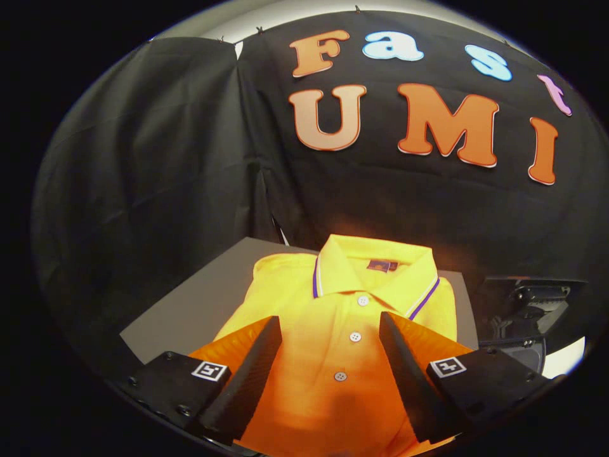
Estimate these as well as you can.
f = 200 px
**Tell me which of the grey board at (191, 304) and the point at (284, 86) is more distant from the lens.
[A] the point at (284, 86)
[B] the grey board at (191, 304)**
[A]

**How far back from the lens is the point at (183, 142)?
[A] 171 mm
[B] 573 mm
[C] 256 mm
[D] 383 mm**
[B]

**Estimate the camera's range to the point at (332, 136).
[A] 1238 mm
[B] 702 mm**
[B]

